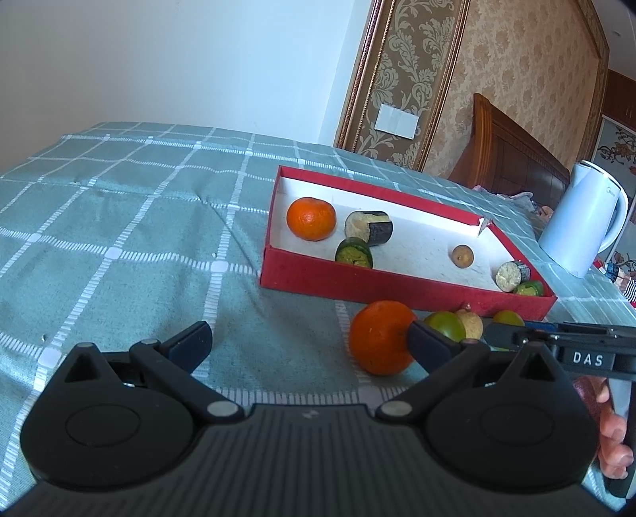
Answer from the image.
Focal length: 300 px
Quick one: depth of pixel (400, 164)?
Around 1001 mm.
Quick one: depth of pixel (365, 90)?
Around 779 mm.
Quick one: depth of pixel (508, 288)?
Around 280 mm.
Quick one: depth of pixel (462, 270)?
Around 304 mm.
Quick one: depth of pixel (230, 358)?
Around 150 mm.
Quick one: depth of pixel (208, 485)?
Around 36 mm.
